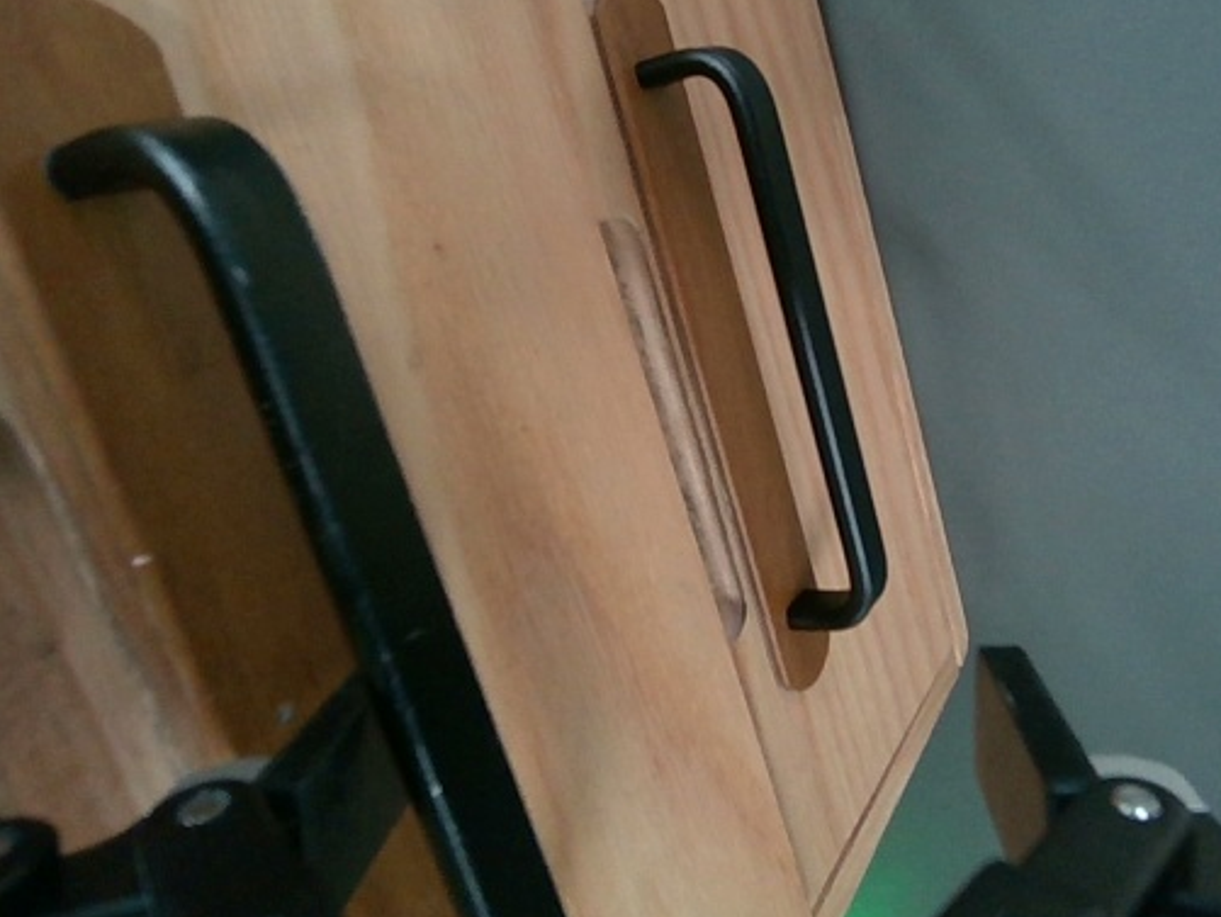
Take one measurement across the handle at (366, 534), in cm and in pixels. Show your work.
Real size ≈ 11.1 cm
Opposite edges: (140, 128), (538, 844)
Apparent size = √((538 − 140)² + (844 − 128)²) = 819 px
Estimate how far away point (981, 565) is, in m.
0.40
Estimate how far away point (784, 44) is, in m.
0.32
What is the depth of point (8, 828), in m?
0.10
